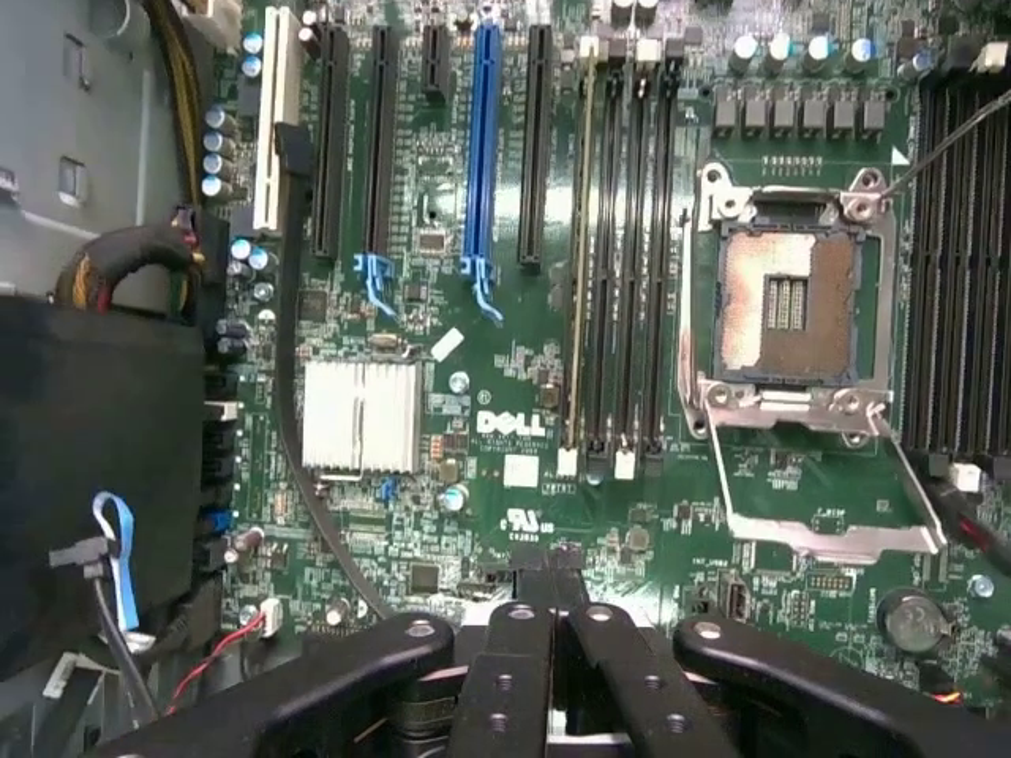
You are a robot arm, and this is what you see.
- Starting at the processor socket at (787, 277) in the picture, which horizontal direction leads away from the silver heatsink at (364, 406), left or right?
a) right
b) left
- a)
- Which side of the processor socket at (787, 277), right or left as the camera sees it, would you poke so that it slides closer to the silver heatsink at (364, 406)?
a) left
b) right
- b)
